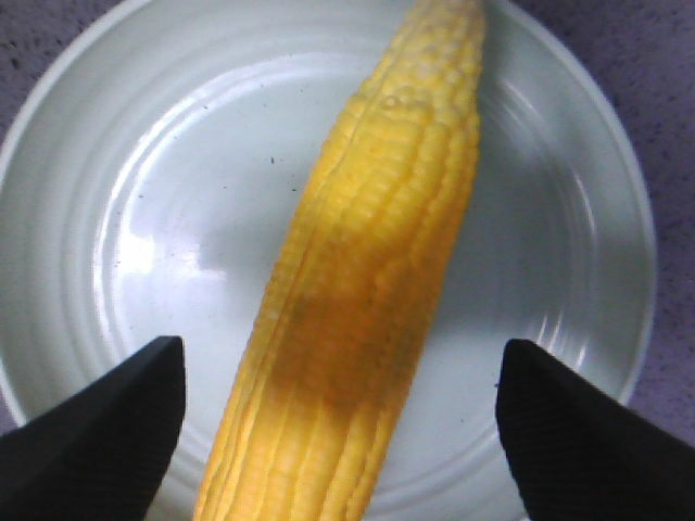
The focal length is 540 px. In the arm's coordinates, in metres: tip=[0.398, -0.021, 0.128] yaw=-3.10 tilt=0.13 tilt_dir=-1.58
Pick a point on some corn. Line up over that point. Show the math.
Corn: at (321, 385)
Spot straight below the gripper: (347, 354)
Gap right in the image ≈ -0.006 m
Gap up in the image ≈ -0.008 m
Image right, in the arm's axes = (cos(yaw), sin(yaw)) = (cos(-3.10), sin(-3.10)) = (-0.999, -0.042)
Image up, in the arm's axes = (-sin(yaw), cos(yaw)) = (0.042, -0.999)
Move = gap right · image right + gap up · image up = -0.006 · (-0.999, -0.042) + (-0.008) · (0.042, -0.999) = (0.006, 0.008) m
Goal = tip + move = (0.398, -0.021) + (0.006, 0.008) = (0.404, -0.013) m
Distance to move = √(0.006² + 0.008²) = 0.010 m
Lined up before moving (within 0.02 m)? 0.010 < 0.02, so yes
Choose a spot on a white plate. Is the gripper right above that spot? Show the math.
White plate: at (160, 152)
Spot straight below the gripper: (347, 354)
Gap right in the image ≈ -0.059 m
Gap up in the image ≈ 0.044 m
Image right, in the arm's axes = (cos(yaw), sin(yaw)) = (cos(-3.10), sin(-3.10)) = (-0.999, -0.042)
Image up, in the arm's axes = (-sin(yaw), cos(yaw)) = (0.042, -0.999)
Move = gap right · image right + gap up · image up = -0.059 · (-0.999, -0.042) + 0.044 · (0.042, -0.999) = (0.061, -0.041) m
Goal = tip + move = (0.398, -0.021) + (0.061, -0.041) = (0.459, -0.062) m
Distance to move = √(0.061² + (-0.041)²) = 0.073 m
Lined up (within 0.02 m)? 0.073 ≥ 0.02, so no
